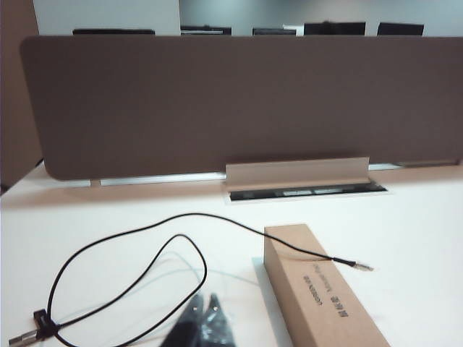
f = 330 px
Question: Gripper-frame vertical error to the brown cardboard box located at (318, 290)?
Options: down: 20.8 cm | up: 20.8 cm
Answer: down: 20.8 cm

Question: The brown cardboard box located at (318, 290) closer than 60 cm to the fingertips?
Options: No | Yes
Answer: Yes

